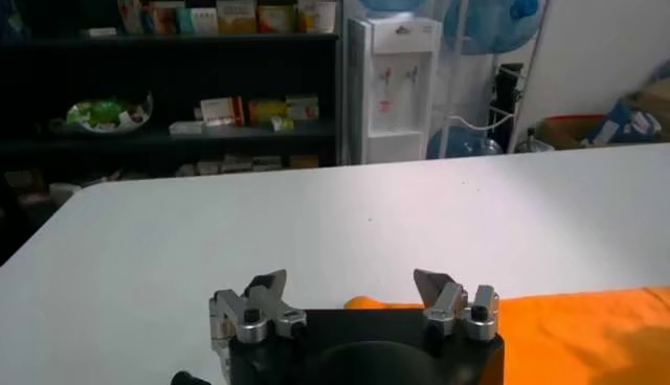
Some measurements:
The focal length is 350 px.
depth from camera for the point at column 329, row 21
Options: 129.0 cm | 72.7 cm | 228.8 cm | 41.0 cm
129.0 cm
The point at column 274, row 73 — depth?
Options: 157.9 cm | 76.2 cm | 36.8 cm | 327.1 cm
157.9 cm
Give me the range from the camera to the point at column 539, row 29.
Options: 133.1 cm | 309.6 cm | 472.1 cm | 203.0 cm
133.1 cm
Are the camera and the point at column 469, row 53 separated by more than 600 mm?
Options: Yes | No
Yes
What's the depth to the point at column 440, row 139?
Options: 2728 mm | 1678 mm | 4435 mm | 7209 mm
1678 mm
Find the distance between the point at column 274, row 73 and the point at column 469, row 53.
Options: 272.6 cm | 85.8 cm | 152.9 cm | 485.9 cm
85.8 cm
